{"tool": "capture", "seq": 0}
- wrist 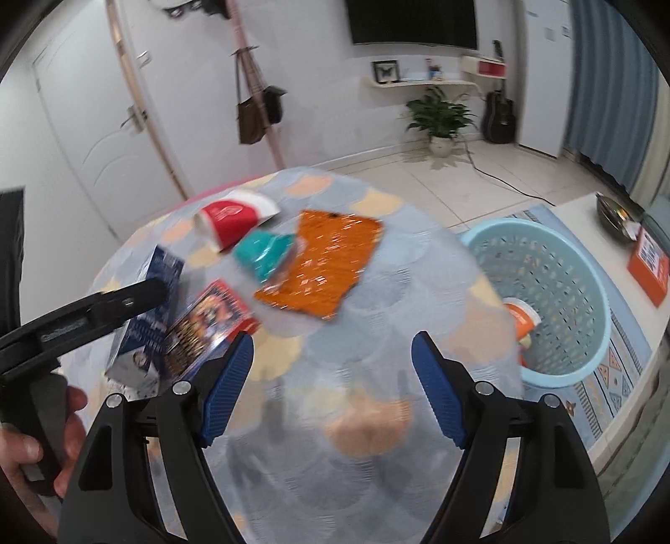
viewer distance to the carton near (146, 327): 6 in
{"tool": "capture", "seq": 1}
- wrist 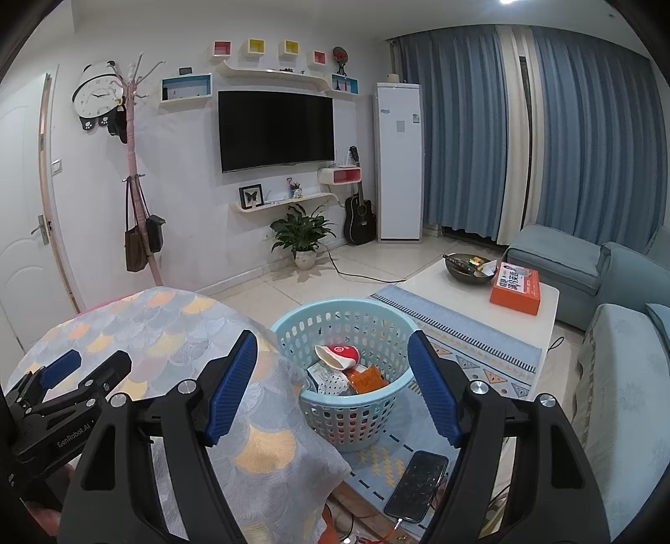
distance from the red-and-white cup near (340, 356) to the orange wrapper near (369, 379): 3 in
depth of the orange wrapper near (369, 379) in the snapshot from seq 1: 18 in
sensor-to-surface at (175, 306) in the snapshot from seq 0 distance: 9 in
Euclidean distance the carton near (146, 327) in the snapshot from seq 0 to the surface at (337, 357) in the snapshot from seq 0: 6 in
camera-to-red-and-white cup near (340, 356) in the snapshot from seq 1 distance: 20 in
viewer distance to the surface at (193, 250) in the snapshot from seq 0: 11 in
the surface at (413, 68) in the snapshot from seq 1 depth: 86 in
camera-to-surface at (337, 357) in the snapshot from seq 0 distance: 7 in
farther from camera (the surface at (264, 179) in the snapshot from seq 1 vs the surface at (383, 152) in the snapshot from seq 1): the surface at (383, 152) in the snapshot from seq 1
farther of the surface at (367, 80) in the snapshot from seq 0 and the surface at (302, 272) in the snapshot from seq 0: the surface at (367, 80) in the snapshot from seq 0
